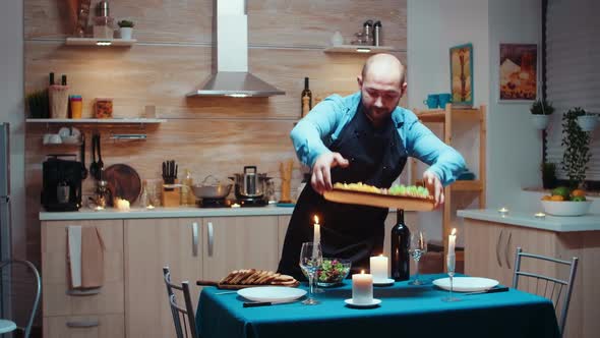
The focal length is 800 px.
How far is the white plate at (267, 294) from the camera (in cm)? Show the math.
Endpoints: (237, 293), (306, 293)
Physical size ~ 23.3 cm
Size in the image = 306 - 237 = 69 px
Distance = focal length * physical size / size in the image = 800 * 23.3 / 69 = 270.1 cm
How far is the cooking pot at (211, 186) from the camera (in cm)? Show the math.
Endpoints: (191, 187), (231, 186)
Physical size ~ 26.6 cm
Size in the image = sqrt((231 - 191)**2 + (187 - 186)**2) = 40 px
Distance = focal length * physical size / size in the image = 800 * 26.6 / 40 = 532.0 cm
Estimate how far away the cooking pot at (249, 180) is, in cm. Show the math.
Endpoints: (228, 177), (271, 177)
Physical size ~ 28.9 cm
Size in the image = 271 - 228 = 43 px
Distance = focal length * physical size / size in the image = 800 * 28.9 / 43 = 537.7 cm
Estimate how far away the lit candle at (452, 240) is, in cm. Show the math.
Endpoints: (453, 227), (450, 253)
Physical size ~ 8.8 cm
Size in the image = sqrt((453 - 450)**2 + (253 - 227)**2) = 26 px
Distance = focal length * physical size / size in the image = 800 * 8.8 / 26 = 270.8 cm
